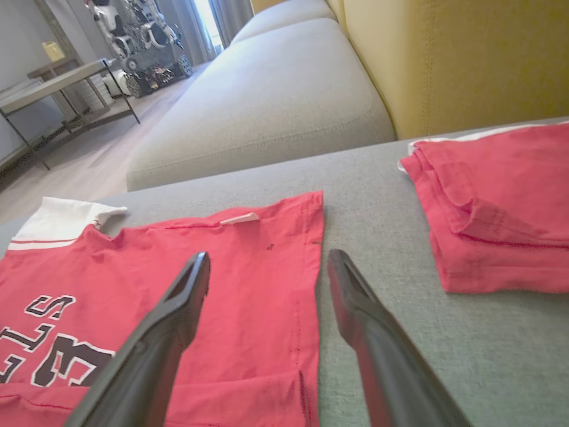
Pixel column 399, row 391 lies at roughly 6 cm from the camera.
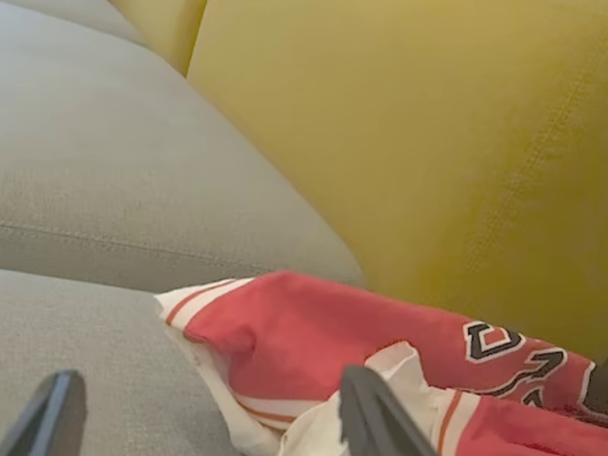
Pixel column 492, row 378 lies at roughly 34 cm from the camera.
